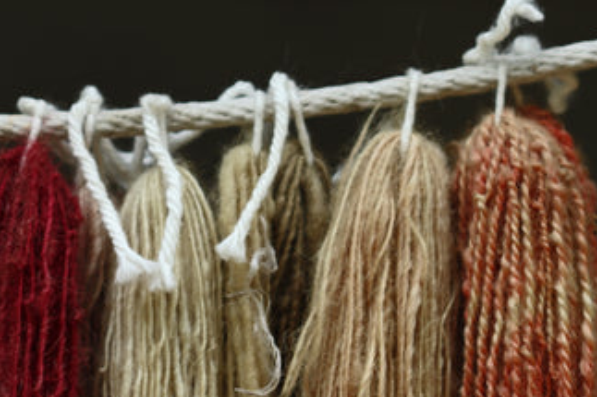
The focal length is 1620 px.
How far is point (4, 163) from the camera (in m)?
0.618
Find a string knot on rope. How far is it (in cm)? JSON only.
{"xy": [499, 36], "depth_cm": 60.7}
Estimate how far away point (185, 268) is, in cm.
60.1
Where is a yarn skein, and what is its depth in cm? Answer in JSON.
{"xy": [292, 290], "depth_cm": 62.7}
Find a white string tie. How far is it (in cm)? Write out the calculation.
Position in the image: (170, 189)
Endpoints: (158, 95), (170, 288)
Size in pixels = √((170 − 158)² + (288 − 95)²) = 193 px
Actual size ≈ 7.3 cm
Distance from the camera = focal length × actual size / size in pixels = 1620 × 7.3 / 193 = 61.3 cm
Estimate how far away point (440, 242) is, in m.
0.602
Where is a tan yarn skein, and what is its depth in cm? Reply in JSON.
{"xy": [98, 359], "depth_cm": 61.3}
